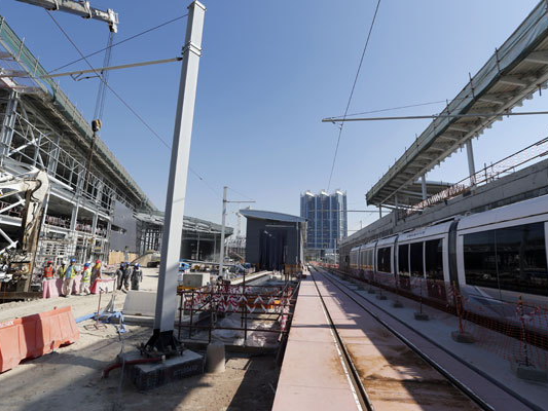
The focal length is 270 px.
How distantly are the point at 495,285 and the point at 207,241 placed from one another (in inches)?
2882

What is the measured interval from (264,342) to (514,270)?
23.0 feet

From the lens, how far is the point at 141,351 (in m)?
5.74

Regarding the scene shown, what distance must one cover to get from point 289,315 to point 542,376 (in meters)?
6.14

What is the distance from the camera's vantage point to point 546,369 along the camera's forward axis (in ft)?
17.4

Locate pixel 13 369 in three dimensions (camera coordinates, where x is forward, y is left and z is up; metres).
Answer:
(5.65, 5.59, -3.52)

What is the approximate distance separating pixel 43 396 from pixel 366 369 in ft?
19.3

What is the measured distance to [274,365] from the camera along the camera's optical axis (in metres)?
6.98

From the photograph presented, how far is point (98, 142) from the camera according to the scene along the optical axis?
1238 inches

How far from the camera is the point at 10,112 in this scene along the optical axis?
1943 centimetres

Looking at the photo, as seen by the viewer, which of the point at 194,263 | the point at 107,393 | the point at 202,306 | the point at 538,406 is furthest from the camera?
the point at 194,263

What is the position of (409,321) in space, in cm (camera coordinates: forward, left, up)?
(950, -475, -406)

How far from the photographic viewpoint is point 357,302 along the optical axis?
13.4 metres

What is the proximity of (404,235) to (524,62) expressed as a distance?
11.5 metres

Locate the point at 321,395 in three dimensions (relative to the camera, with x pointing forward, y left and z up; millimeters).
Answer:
(3923, -684, -2766)

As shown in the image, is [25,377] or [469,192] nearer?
[25,377]

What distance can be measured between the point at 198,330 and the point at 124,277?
39.4 feet

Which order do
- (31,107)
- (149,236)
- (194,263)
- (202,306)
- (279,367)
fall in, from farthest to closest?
(149,236), (194,263), (31,107), (202,306), (279,367)

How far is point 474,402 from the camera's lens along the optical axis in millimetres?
3917

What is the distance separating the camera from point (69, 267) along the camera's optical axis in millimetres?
15729

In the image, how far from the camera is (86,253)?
103 feet

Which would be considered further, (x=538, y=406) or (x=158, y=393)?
(x=158, y=393)

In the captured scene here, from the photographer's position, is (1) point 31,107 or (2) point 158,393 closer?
(2) point 158,393
